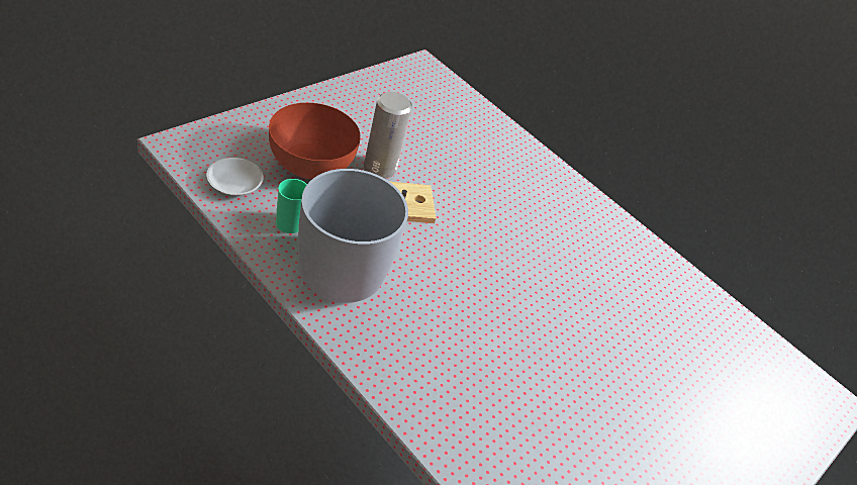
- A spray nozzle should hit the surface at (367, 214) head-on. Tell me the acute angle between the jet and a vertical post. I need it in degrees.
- 86°
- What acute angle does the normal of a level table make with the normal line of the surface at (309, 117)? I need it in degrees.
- 75°
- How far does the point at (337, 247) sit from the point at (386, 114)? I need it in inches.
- 10.6 in
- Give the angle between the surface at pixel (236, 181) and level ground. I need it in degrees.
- 0°
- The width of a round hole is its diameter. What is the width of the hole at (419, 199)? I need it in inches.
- 0.7 in
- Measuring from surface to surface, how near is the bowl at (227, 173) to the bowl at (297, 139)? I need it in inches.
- 1.1 in
